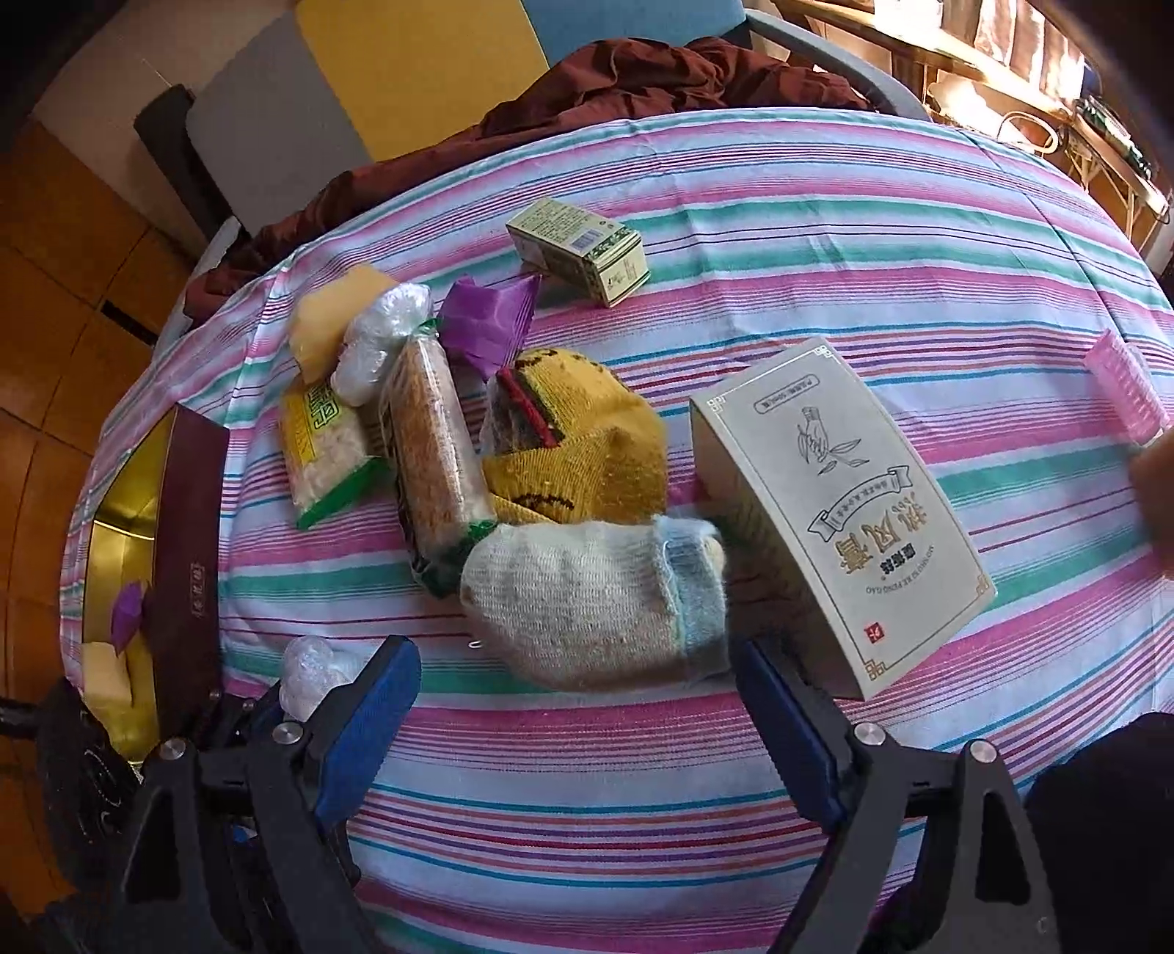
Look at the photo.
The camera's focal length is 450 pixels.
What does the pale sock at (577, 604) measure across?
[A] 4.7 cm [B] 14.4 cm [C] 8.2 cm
A
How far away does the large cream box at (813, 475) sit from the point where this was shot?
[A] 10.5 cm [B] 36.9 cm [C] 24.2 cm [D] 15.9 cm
A
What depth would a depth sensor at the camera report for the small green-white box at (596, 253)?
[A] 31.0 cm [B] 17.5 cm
B
